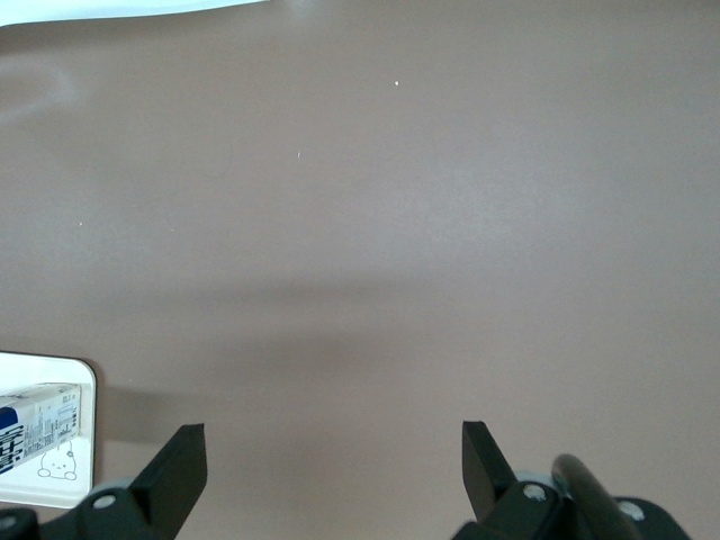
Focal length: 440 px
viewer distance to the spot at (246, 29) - 57.3 centimetres
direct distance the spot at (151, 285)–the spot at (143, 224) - 8.5 centimetres
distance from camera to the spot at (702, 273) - 54.1 centimetres
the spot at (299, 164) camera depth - 57.8 centimetres
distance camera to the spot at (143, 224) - 60.2 centimetres
